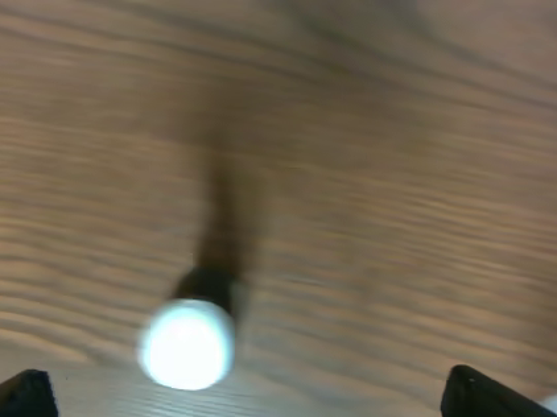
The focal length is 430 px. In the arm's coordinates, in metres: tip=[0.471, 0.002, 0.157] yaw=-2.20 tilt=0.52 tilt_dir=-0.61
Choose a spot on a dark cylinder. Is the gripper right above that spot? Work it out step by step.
Dark cylinder: at (189, 339)
Spot straight below the gripper: (237, 342)
Offset right in the picture ~ -0.017 m
Offset up in the picture ~ 0.003 m
Picture right, in the arm's axes = (cos(yaw), sin(yaw)) = (cos(-2.20), sin(-2.20)) = (-0.589, -0.808)
Picture up, in the arm's axes = (-sin(yaw), cos(yaw)) = (0.808, -0.589)
Move = offset right * picture right + offset up * picture up = -0.017 * (-0.589, -0.808) + 0.003 * (0.808, -0.589) = (0.012, 0.012) m
Goal = tip + move = (0.471, 0.002) + (0.012, 0.012) = (0.483, 0.014) m
Length of the move = sqrt(0.012**2 + 0.012**2) = 0.017 m
Lined up (within 0.02 m)? 0.017 < 0.02, so yes
